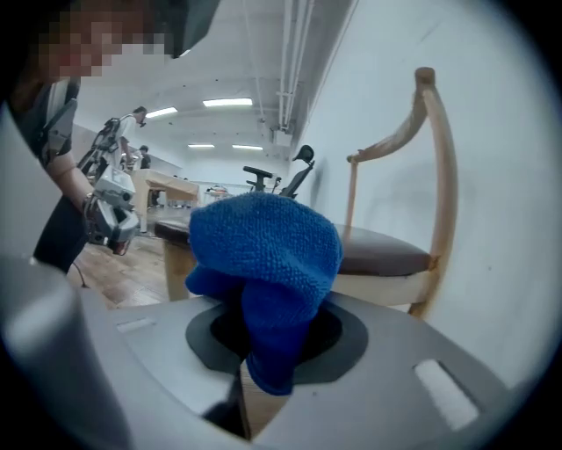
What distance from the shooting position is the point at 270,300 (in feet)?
0.200

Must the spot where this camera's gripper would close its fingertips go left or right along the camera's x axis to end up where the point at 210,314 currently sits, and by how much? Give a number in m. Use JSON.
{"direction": "left", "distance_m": 0.029}

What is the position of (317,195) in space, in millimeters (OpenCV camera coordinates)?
(367, -235, 1290)

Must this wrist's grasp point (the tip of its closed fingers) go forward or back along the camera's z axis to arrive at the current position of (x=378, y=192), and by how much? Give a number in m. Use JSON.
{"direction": "forward", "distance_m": 0.344}

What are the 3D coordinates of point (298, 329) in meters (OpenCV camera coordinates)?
(0.010, 0.063, 0.062)

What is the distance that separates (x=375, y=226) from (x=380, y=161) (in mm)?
266

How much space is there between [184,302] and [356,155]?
537mm

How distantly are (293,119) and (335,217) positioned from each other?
4.098m

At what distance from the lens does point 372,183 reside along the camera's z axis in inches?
19.15

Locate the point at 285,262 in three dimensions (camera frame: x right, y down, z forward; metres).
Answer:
(0.002, 0.019, 0.057)

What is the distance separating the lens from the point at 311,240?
0.204 feet

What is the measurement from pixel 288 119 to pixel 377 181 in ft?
11.709

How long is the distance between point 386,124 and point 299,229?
65.2cm

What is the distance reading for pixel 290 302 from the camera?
6.0 cm

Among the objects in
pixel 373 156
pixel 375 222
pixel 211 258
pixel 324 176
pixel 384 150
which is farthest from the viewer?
pixel 324 176

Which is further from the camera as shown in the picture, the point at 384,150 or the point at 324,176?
the point at 324,176

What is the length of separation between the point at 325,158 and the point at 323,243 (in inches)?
51.29

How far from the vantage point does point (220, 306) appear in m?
0.061

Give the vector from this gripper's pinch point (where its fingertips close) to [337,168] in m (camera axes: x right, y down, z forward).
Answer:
(0.413, -0.415, 0.765)

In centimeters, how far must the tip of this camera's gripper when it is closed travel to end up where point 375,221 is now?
50.9

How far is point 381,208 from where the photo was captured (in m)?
0.425

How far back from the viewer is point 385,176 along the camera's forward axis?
16.11 inches

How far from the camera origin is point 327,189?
3.429ft

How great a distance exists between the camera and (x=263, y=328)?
63mm

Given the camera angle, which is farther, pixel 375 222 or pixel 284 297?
pixel 375 222

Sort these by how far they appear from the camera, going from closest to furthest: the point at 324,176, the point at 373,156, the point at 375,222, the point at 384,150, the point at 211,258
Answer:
the point at 211,258 < the point at 384,150 < the point at 373,156 < the point at 375,222 < the point at 324,176

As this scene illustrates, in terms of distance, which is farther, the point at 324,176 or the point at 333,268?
the point at 324,176
